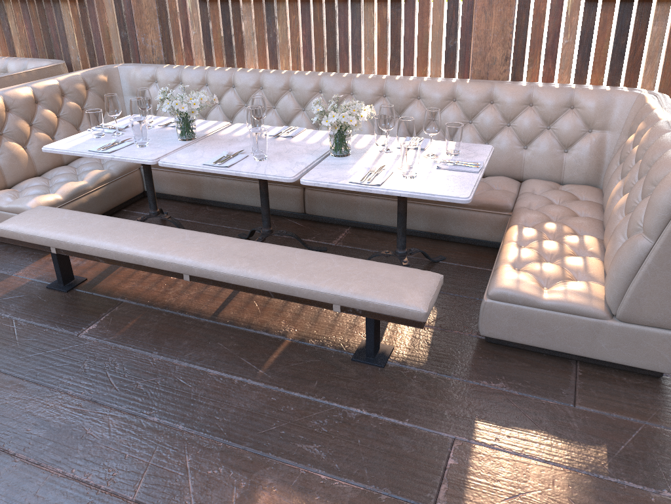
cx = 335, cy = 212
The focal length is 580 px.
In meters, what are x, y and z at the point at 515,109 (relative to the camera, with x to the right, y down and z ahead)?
(1.12, -0.64, 3.62)

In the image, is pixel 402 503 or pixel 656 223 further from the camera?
pixel 656 223

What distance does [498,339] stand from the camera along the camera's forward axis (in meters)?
2.59

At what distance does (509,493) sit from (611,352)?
817 mm

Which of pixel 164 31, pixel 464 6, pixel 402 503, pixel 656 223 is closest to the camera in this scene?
pixel 402 503

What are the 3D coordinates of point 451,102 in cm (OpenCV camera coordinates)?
(76, -72, 380)

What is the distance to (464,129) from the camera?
3.77 m

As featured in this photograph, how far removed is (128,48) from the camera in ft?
16.0

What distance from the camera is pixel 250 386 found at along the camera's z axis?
240 centimetres

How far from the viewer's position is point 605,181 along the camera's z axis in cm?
335

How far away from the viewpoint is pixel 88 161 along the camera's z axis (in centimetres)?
422

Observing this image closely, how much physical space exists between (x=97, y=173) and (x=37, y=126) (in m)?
0.58

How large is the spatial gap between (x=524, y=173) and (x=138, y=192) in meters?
2.71

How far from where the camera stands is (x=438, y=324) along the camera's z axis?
2766 millimetres

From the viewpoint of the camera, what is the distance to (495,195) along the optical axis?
3.39 metres

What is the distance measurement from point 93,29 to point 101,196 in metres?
1.84

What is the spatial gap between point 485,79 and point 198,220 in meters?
2.15

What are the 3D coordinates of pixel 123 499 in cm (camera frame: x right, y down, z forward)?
(-70, 94, 191)

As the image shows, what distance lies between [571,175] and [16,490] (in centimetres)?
321

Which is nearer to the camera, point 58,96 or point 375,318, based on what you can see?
point 375,318

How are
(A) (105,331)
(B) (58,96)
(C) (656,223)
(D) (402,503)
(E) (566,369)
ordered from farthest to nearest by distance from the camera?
(B) (58,96)
(A) (105,331)
(E) (566,369)
(C) (656,223)
(D) (402,503)

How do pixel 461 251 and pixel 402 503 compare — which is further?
pixel 461 251

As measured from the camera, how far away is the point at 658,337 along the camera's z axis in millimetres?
2276
